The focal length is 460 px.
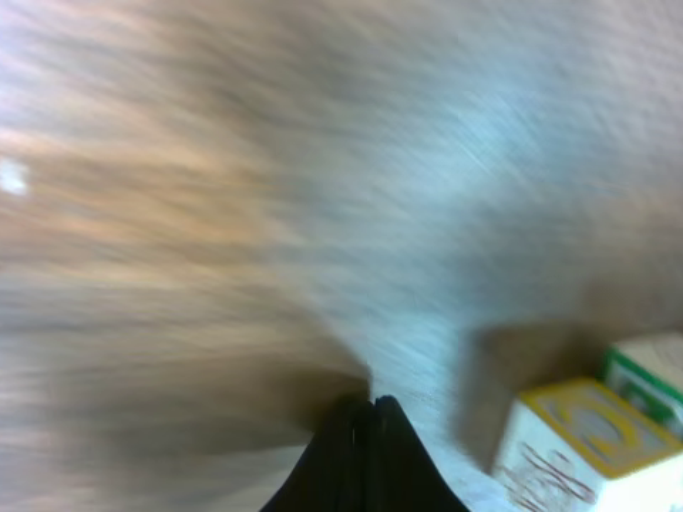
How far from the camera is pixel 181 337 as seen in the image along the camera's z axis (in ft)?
0.251

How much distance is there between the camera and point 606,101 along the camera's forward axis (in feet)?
0.295

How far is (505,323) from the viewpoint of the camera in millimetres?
104

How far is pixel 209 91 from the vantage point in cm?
6.4

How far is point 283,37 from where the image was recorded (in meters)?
0.065

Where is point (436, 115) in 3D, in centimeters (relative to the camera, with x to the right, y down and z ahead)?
(1.6, -2.4, 7.7)

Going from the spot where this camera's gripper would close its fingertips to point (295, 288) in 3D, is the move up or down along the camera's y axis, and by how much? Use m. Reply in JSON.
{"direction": "up", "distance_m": 0.028}

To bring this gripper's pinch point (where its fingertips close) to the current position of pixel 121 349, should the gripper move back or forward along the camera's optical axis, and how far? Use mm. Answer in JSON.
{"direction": "back", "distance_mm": 22}

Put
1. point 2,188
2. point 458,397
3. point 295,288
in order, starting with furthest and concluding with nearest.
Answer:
point 458,397 → point 295,288 → point 2,188

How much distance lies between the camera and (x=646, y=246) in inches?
4.43

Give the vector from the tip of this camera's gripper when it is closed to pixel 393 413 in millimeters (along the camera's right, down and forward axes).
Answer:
(5, -6, -13)

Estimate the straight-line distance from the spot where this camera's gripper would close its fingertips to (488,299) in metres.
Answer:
0.037

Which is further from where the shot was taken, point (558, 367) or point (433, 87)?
point (558, 367)

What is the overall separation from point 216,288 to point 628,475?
9.0cm

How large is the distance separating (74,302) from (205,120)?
3.2 cm

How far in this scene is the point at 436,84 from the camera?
0.075 meters

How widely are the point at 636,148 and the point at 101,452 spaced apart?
0.121 meters

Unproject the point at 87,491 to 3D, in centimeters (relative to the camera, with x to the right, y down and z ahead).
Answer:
(-4.4, 4.0, 8.1)

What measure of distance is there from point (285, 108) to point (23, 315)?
0.047m

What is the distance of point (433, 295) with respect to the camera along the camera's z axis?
92 mm

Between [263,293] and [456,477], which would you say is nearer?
[263,293]

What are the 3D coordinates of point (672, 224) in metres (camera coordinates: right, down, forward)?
(0.085, -0.008, 0.113)

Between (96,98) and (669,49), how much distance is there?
106mm

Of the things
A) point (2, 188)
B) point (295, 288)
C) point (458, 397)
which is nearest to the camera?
point (2, 188)

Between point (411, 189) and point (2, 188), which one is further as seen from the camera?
point (411, 189)

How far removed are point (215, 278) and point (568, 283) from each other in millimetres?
80

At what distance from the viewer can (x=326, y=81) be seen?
6.9cm
